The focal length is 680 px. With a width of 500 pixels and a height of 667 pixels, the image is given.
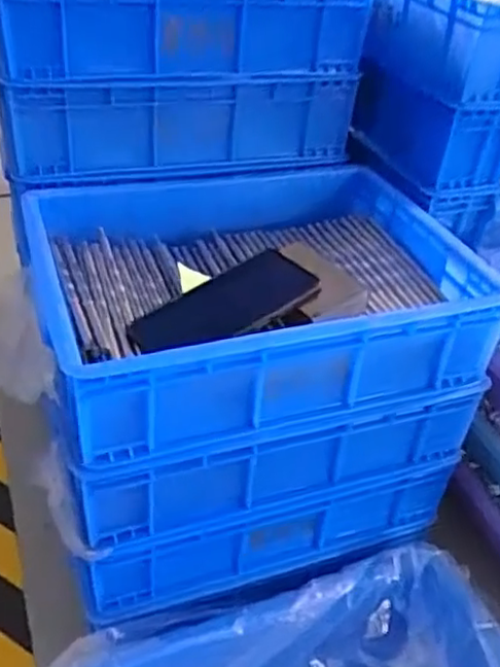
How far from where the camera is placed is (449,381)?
25.64 inches

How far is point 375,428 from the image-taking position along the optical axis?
649 millimetres

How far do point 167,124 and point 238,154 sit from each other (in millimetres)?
100

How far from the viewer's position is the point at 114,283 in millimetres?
643

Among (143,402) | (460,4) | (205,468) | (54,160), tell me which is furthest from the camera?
(54,160)

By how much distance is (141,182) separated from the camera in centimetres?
75.7

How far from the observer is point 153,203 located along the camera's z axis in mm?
768

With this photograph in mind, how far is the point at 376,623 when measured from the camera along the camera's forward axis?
28.78 inches

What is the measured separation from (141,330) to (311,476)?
221mm

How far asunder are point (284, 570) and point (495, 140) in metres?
0.53

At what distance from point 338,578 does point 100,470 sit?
30.7 cm

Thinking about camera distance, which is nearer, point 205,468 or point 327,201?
point 205,468

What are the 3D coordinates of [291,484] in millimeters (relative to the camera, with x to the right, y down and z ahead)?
(40, 144, 655)

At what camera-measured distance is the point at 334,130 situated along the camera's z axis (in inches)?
31.88

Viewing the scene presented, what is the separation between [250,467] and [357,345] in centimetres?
14.7

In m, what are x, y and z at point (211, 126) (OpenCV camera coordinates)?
(-0.045, -0.242, 0.780)

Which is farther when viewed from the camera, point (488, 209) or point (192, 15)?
point (488, 209)

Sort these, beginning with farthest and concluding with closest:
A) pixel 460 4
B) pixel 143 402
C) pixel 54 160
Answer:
pixel 54 160, pixel 460 4, pixel 143 402

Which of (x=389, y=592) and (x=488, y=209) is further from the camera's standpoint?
(x=488, y=209)

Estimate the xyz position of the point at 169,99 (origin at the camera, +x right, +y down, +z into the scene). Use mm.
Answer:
(-89, -257, 734)

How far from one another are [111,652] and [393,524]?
1.084 ft

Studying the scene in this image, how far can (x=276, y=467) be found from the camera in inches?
24.77

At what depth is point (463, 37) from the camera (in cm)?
69.0
